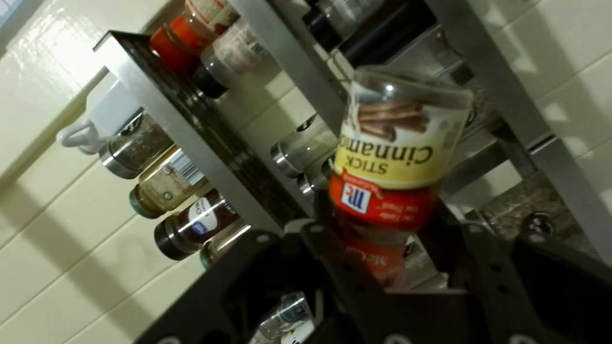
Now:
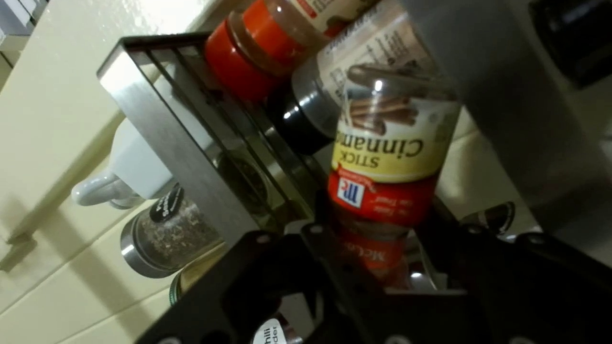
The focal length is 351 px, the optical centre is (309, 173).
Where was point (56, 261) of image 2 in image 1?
[9, 232]
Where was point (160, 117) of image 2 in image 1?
[131, 71]
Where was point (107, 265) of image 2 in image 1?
[61, 223]
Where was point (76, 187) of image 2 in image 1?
[59, 132]
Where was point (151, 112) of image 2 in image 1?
[126, 69]
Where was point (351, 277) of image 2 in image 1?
on the gripper
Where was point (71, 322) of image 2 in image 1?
[19, 292]
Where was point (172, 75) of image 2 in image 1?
[133, 55]
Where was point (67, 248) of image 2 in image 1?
[23, 216]
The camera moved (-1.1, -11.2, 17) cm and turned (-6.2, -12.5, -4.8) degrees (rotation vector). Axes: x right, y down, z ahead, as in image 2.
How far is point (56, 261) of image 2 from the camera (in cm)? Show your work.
Same point in image 1: (9, 232)
Lens distortion: small
Without the rotation = (9, 232) rotated by (6.2, 12.5, 4.8) degrees = (122, 169)
Disparity in y = 169 - 261 = -92 px
Pixels from centre = 169 - 173 = -4 px
Depth = (focal length × move down - pixels from centre × move ahead) / disparity = (351 × (-11.2) - (-4) × 17) / (-92) = (-3931.2 - (-68)) / (-92) = -3863.2 / (-92) = 42.0 cm
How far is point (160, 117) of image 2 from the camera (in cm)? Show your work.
Same point in image 1: (131, 71)
Lens distortion: small
Without the rotation = (131, 71) rotated by (6.2, 12.5, 4.8) degrees = (224, 27)
Disparity in y = 27 - 117 = -90 px
Pixels from centre = 27 - 173 = -146 px
Depth = (focal length × move down - pixels from centre × move ahead) / disparity = (351 × (-11.2) - (-146) × 17) / (-90) = (-3931.2 - (-2482)) / (-90) = -1449.2 / (-90) = 16.1 cm
